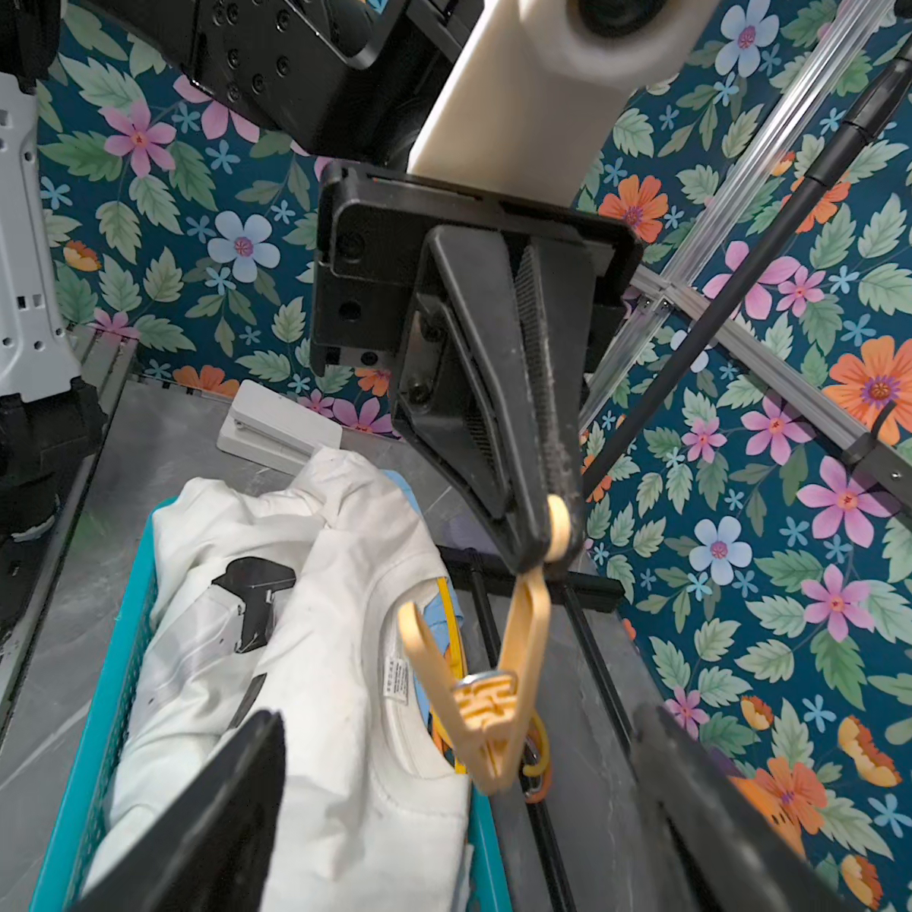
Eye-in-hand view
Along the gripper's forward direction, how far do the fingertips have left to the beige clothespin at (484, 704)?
1.5 centimeters.
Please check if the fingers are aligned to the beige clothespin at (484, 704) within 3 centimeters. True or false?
True.
